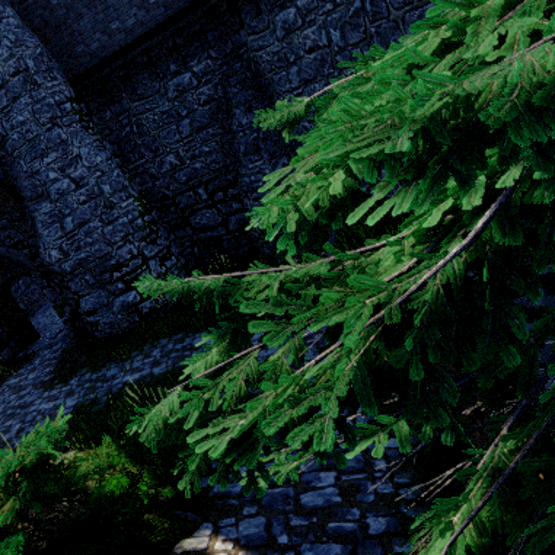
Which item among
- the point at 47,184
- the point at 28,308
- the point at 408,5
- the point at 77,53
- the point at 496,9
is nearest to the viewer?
the point at 496,9

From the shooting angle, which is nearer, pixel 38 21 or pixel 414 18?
pixel 414 18

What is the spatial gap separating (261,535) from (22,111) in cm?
1381

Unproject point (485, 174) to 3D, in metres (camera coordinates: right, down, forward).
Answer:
(1.08, -0.55, 2.74)

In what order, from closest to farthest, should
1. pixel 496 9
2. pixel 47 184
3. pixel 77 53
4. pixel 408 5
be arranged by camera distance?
pixel 496 9
pixel 408 5
pixel 47 184
pixel 77 53

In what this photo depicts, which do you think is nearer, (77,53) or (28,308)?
(77,53)

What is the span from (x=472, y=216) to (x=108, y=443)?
18.1 feet

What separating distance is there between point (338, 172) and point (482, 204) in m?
1.19

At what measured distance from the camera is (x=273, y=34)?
12.8 meters

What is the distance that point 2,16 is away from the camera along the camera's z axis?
1312 centimetres

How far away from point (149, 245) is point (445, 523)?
14.1 meters

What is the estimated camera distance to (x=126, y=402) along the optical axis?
10603 mm

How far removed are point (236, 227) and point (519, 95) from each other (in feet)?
53.7

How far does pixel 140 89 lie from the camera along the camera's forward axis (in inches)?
613

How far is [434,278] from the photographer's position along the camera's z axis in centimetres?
242

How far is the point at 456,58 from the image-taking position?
6.67 feet

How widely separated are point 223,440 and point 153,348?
11.6 metres

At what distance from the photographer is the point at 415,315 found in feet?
7.56

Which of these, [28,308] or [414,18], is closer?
[414,18]

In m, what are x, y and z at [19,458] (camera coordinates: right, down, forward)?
(-2.67, 1.87, 4.39)

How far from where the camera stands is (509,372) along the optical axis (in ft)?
9.54

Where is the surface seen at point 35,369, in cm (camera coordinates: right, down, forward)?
(-858, 326, 1524)

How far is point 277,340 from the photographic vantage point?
2.46 m
